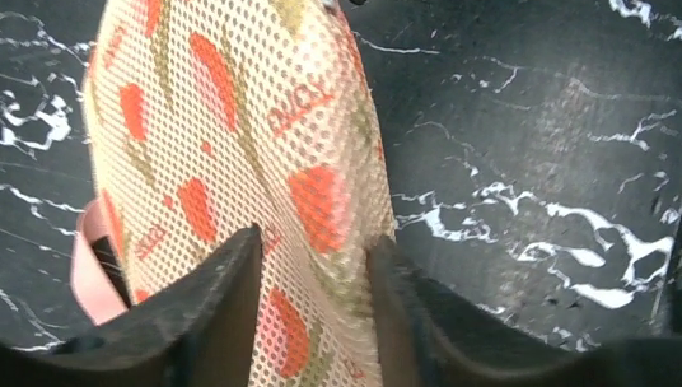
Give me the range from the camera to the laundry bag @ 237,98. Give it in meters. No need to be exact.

0.15 meters

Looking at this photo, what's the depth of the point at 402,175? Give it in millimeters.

273 millimeters

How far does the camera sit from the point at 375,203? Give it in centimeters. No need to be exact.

14 centimeters

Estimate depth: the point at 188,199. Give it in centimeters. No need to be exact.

18 centimeters

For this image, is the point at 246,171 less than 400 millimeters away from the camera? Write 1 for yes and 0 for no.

1

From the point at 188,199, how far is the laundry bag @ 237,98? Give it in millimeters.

46 millimeters

